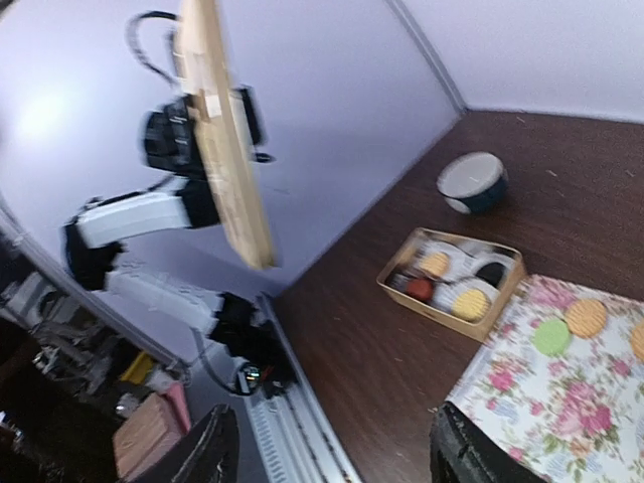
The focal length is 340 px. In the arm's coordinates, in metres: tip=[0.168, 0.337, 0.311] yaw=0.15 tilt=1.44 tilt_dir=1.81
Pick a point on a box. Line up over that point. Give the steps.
Box: pixel (477, 331)
Where the gripper would land: below the image
Error right in the image ≈ 0.024 m
Error up in the image ≈ 0.201 m
Image right, in the arm's axes = (cos(yaw), sin(yaw)) = (cos(0.15), sin(0.15)) = (0.989, 0.149)
Image up, in the arm's axes = (-sin(yaw), cos(yaw)) = (-0.149, 0.989)
Move = error right × image right + error up × image up = 0.024 × (0.989, 0.149) + 0.201 × (-0.149, 0.989) = (-0.006, 0.202) m
Goal = tip + move = (0.168, 0.337) + (-0.006, 0.202) = (0.162, 0.539) m
Length of the move = √((-0.006)² + 0.202²) = 0.202 m
Lined up already (within 0.02 m)? 0.202 ≥ 0.02, so no
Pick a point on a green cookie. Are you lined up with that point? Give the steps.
Green cookie: pixel (550, 339)
Where the gripper would land: below the image
Error right in the image ≈ 0.098 m
Error up in the image ≈ 0.155 m
Image right, in the arm's axes = (cos(yaw), sin(yaw)) = (cos(0.15), sin(0.15)) = (0.989, 0.149)
Image up, in the arm's axes = (-sin(yaw), cos(yaw)) = (-0.149, 0.989)
Move = error right × image right + error up × image up = 0.098 × (0.989, 0.149) + 0.155 × (-0.149, 0.989) = (0.074, 0.168) m
Goal = tip + move = (0.168, 0.337) + (0.074, 0.168) = (0.242, 0.505) m
Length of the move = √(0.074² + 0.168²) = 0.184 m
Lined up (within 0.02 m)? 0.184 ≥ 0.02, so no
